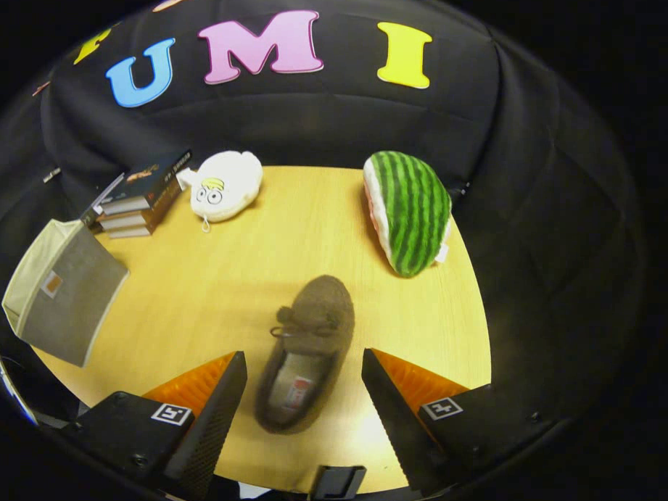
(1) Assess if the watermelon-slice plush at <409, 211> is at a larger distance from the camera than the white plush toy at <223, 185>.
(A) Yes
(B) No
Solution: B
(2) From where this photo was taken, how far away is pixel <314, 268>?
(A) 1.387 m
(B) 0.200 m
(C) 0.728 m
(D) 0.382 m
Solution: D
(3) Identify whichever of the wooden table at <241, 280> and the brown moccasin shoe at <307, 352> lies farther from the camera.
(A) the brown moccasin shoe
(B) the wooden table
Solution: B
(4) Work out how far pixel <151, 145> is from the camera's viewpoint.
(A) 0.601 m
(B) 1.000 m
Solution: A
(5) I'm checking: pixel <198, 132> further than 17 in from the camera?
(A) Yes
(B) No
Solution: A
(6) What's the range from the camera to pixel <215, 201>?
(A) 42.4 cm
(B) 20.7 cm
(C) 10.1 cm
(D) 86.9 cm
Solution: A
